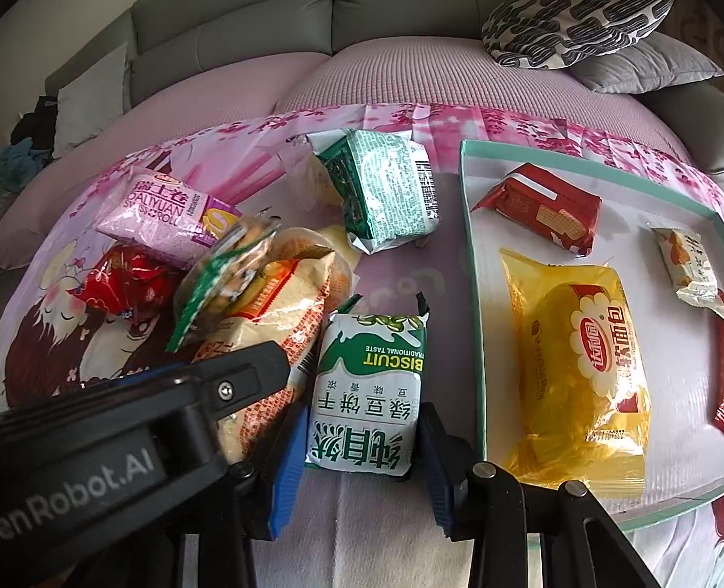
### Ranking pixel <373, 504> and pixel <555, 171> by distance from the camera, which comes out farther?
Pixel <555, 171>

### Compared with pixel <559, 490>, is pixel <325, 370> farther from the camera?
Yes

### For this photo, is pixel <591, 183> or pixel <305, 105> closer to the camera?
Pixel <591, 183>

